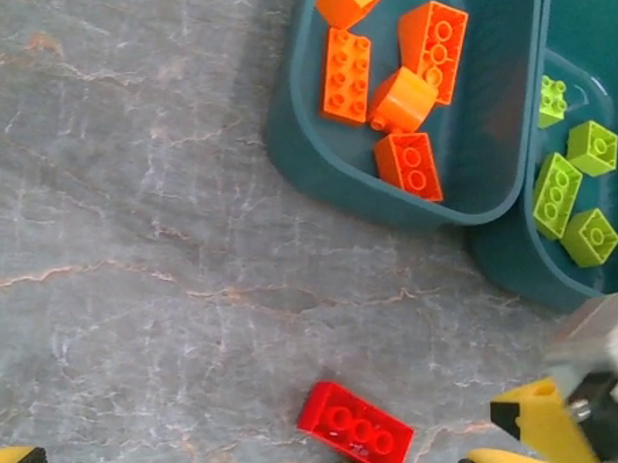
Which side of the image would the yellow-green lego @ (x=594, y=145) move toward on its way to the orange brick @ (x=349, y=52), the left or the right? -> left
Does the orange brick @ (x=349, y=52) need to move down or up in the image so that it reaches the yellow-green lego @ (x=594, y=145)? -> down
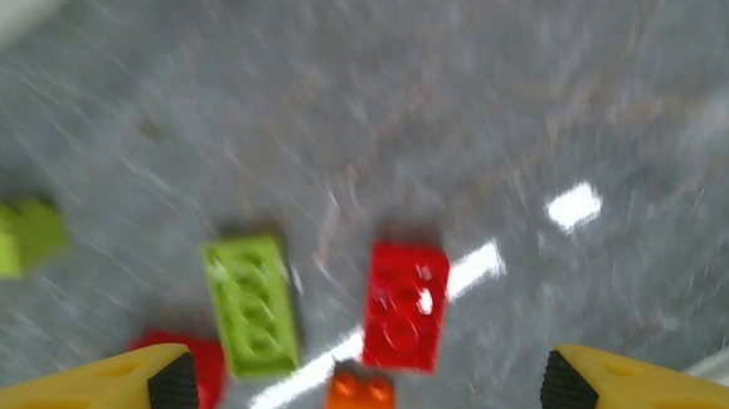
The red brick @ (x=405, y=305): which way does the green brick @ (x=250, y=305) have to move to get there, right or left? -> right
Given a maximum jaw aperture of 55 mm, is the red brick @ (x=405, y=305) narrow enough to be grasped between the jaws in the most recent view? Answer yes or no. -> yes
